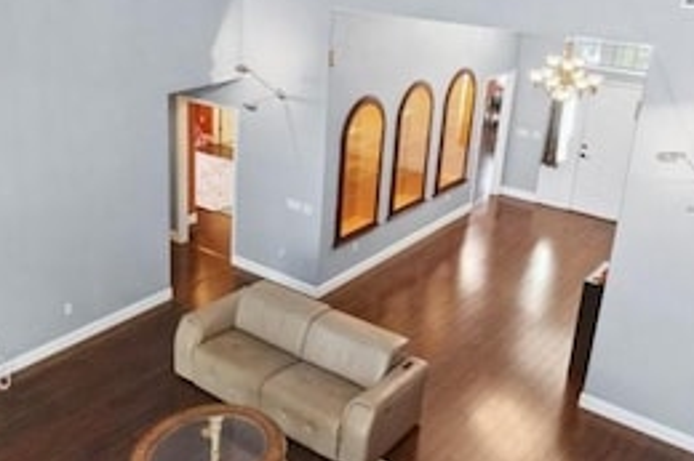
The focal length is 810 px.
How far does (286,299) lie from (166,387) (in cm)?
131

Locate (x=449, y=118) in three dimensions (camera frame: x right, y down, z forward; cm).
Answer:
(128, -149, 1097)

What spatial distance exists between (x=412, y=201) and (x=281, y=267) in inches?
88.7

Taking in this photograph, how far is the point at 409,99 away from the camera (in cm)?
986

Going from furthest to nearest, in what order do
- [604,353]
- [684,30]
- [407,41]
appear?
1. [407,41]
2. [604,353]
3. [684,30]

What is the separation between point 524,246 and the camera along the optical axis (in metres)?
11.0

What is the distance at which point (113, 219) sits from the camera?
24.8 ft

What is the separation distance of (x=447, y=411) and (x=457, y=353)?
1.06m

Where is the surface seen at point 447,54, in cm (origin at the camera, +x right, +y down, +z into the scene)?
(119, -222, 1043)

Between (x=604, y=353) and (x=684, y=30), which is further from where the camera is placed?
(x=604, y=353)

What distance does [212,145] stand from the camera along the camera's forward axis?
35.1ft

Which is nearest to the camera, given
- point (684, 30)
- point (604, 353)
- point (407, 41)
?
point (684, 30)

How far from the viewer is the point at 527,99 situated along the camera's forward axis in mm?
12603

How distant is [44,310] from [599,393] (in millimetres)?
4896

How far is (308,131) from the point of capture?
8464 millimetres

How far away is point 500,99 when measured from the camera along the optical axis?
12.5 metres

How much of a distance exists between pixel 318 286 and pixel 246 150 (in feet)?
5.62

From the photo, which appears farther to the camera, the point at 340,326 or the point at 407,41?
the point at 407,41

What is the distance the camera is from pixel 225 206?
10.8 m

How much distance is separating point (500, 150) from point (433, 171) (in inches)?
87.9

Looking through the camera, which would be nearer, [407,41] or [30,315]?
[30,315]

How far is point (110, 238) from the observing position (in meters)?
7.58

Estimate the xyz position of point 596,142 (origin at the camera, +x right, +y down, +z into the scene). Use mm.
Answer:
(3419, -1262, 12116)
